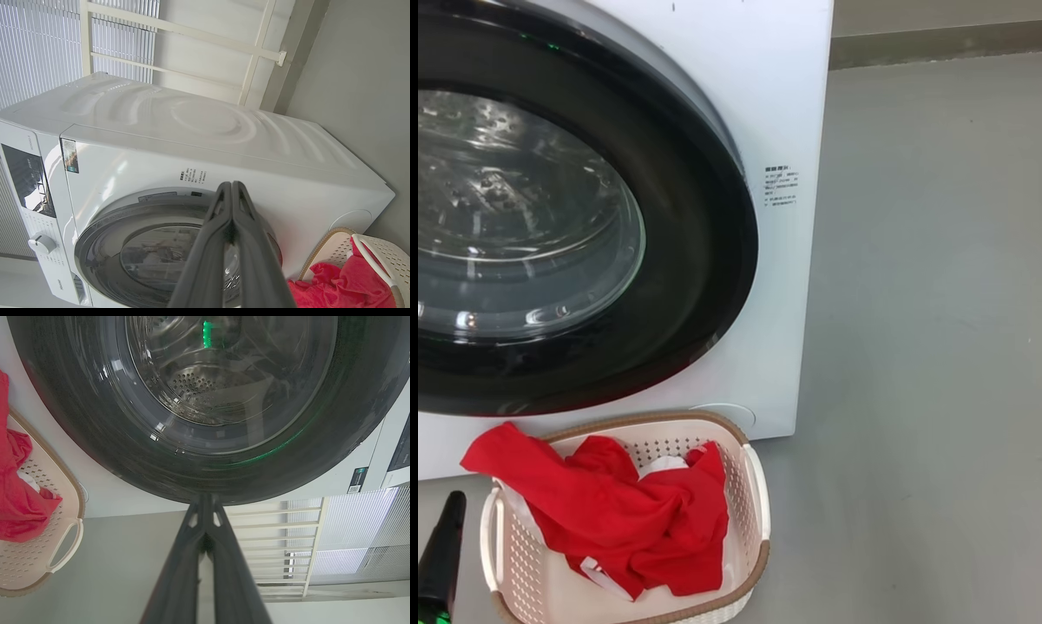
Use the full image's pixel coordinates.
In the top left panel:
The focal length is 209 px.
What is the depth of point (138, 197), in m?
0.40
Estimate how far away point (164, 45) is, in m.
1.10
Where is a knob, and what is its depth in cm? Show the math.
Location: (42, 244)
Opposite edges: (33, 235), (50, 252)
Size in the image = √((50 - 33)² + (252 - 235)²) = 24 px
True size ≈ 5.3 cm
Distance = focal length · true size / size in the image = 209 · 5.3 / 24 = 46.2 cm
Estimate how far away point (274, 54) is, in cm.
109.9
